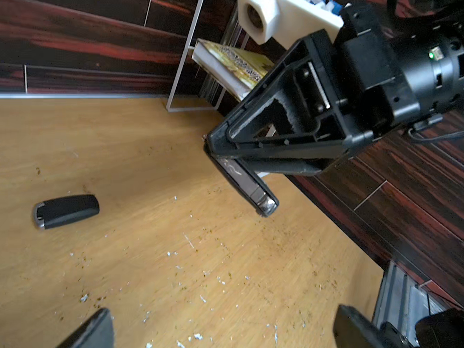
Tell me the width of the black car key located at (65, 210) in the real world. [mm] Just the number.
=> 39
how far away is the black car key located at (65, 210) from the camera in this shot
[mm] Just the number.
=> 321
